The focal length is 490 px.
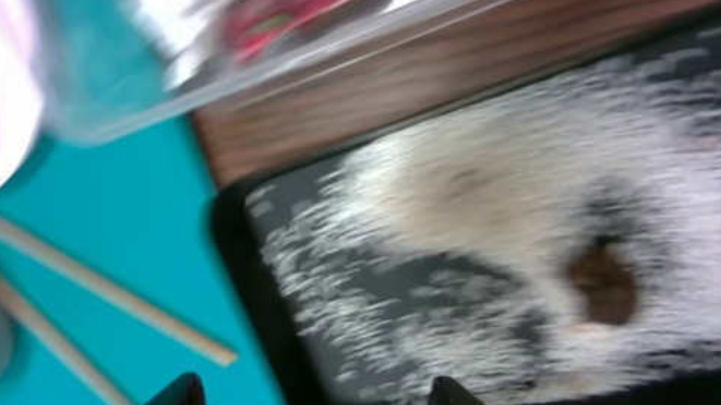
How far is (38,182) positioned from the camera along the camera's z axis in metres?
0.291

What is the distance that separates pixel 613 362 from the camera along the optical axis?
266 millimetres

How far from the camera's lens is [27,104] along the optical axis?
0.272 metres

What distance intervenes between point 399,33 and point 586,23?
82mm

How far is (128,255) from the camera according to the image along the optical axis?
29.4 centimetres

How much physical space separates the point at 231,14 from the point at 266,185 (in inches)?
3.78

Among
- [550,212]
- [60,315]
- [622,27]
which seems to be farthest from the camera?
[60,315]

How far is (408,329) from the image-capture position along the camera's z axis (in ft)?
0.912

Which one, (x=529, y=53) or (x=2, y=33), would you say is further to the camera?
(x=2, y=33)

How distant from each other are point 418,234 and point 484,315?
5.8 centimetres

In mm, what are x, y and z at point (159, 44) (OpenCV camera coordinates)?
(-105, -82, 246)

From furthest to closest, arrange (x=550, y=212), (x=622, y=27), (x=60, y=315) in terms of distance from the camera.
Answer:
(x=60, y=315)
(x=550, y=212)
(x=622, y=27)

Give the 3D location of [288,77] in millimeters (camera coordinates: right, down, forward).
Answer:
(-38, -65, 253)

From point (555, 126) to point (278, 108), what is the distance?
0.137 meters

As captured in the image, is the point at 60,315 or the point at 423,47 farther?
the point at 60,315

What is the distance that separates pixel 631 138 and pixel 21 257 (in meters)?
0.367

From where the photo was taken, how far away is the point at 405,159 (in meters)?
0.252

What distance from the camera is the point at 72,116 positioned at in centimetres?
17.1

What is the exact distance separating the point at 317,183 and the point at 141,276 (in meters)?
0.134

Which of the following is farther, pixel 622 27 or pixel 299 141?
pixel 299 141

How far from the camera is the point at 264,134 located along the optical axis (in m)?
0.263

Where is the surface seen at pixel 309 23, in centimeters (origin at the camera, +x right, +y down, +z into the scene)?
(-2.0, -6.8, 18.7)

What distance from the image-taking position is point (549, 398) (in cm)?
27.7
